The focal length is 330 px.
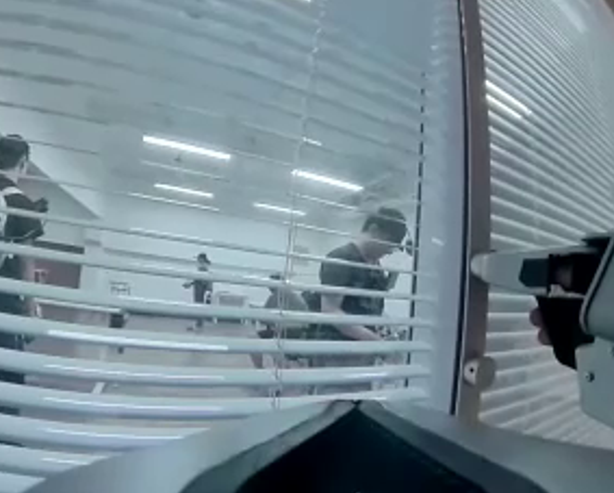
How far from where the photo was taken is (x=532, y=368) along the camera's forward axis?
314 millimetres

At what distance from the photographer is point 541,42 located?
411 millimetres

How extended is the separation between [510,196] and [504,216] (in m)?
0.03

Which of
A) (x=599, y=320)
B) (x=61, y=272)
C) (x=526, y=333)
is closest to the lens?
(x=599, y=320)

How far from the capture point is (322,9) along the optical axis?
0.25m

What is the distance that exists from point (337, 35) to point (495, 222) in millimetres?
236

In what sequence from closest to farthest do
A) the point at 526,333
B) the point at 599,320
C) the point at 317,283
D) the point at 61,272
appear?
the point at 599,320 → the point at 61,272 → the point at 317,283 → the point at 526,333

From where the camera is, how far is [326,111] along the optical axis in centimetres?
24.8

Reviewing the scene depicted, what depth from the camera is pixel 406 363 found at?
258 mm

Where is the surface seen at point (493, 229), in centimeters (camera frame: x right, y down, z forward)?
(18.8, -1.8, 29.9)

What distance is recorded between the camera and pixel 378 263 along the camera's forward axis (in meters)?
0.26

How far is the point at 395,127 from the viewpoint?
27.2 centimetres

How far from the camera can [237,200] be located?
22.3 cm

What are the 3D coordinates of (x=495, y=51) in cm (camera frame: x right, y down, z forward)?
(23.3, -25.3, 33.9)

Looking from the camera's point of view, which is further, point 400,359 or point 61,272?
point 400,359

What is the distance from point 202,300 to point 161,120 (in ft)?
0.40

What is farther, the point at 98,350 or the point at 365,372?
the point at 365,372

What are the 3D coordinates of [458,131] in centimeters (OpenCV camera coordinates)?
(14.9, -11.6, 29.4)

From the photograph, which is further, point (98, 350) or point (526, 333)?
point (526, 333)

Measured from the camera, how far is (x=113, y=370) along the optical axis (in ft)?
0.60

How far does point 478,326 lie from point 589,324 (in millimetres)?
137

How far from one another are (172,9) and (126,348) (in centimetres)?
23.4

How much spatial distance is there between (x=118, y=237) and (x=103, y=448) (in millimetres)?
129
